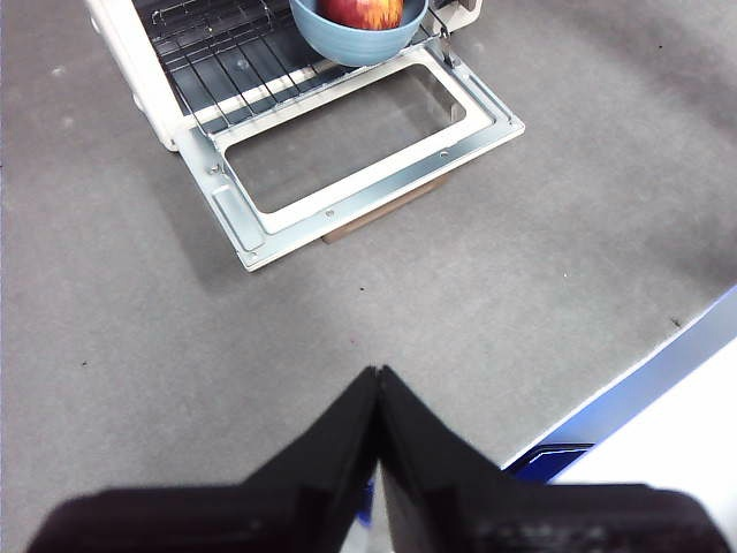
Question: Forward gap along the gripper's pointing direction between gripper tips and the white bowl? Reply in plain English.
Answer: This photo doesn't show any white bowl.

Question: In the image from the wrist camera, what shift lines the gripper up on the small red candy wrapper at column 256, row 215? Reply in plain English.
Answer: I can't spot any small red candy wrapper.

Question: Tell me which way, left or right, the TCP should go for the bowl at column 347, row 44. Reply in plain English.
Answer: Confirmed: left.

